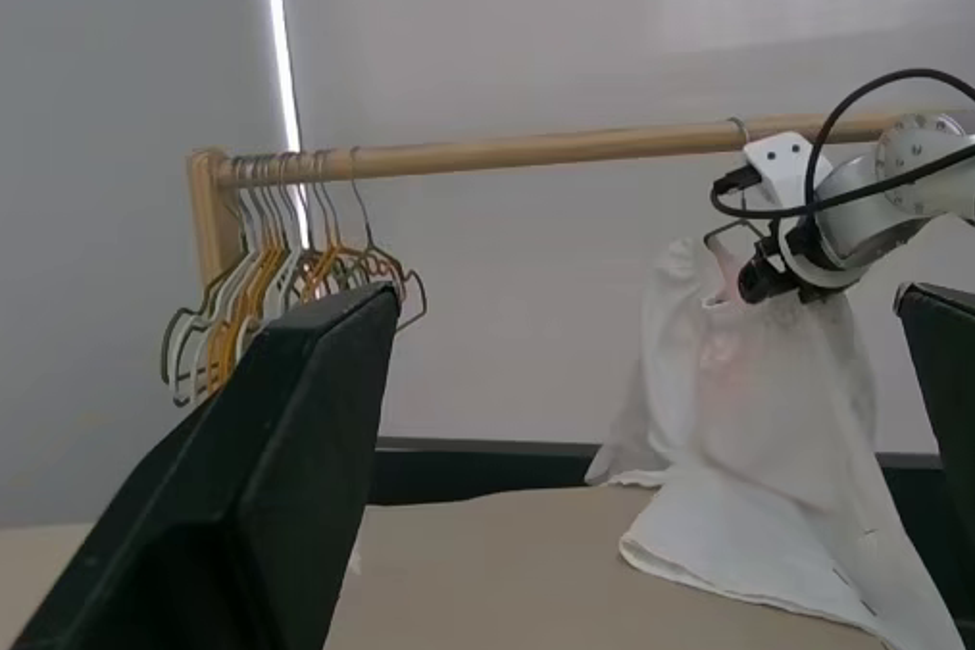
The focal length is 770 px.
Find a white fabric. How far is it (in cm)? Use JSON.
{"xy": [750, 412], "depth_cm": 62.4}
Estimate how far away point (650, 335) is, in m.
0.684
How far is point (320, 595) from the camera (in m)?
0.074
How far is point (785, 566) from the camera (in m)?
0.547
